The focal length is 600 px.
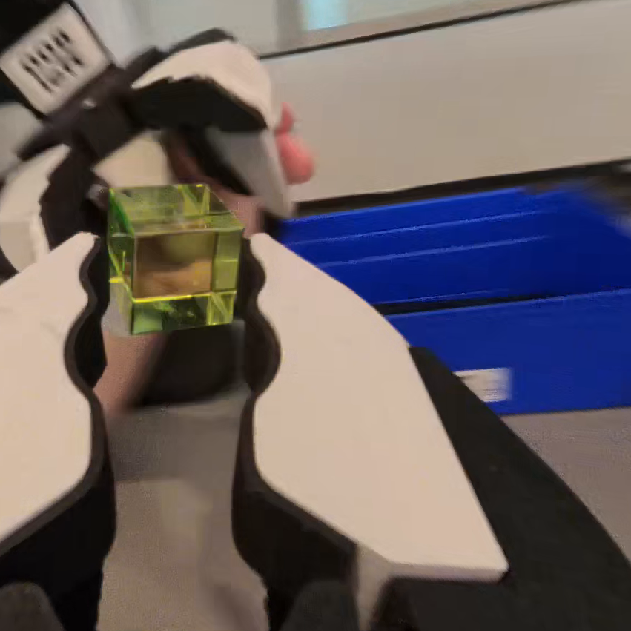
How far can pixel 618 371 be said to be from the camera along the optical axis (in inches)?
18.51

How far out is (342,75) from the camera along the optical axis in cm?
274.4

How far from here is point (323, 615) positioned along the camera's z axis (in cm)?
6.2

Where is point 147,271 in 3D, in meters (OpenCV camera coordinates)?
(-0.037, -0.010, 0.121)

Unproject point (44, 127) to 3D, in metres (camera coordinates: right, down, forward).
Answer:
(-0.116, -0.081, 0.228)

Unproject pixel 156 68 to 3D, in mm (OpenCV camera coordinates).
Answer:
(-58, -89, 200)

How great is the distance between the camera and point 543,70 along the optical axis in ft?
9.268

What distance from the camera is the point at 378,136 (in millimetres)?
2894

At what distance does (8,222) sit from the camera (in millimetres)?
154

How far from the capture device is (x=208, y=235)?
0.401 ft

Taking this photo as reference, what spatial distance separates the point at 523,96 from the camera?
287.3cm

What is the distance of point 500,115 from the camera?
2901mm
